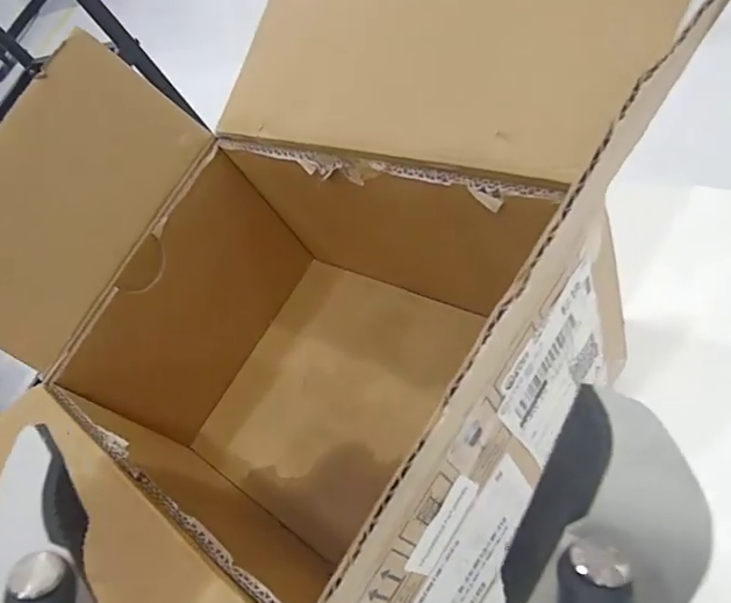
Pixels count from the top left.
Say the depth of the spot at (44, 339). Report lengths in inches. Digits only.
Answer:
15.2
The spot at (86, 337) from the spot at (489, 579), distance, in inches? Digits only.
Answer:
12.6
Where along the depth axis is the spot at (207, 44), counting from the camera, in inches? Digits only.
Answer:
97.9
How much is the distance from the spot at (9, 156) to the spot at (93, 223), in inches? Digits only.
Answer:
2.8
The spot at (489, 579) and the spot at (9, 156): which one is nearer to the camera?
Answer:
spot at (489, 579)
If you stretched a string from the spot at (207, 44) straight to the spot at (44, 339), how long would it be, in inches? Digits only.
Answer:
95.4
